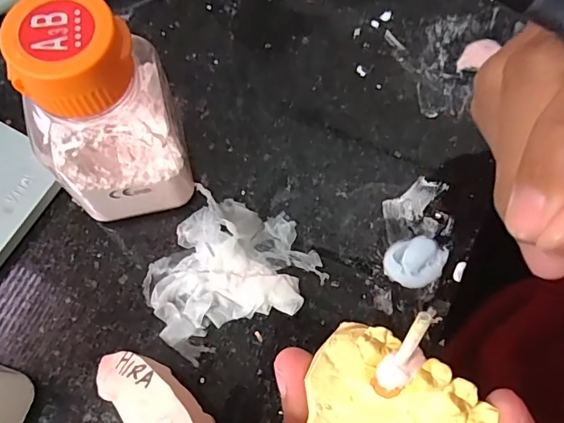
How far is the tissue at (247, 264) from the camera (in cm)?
17.0
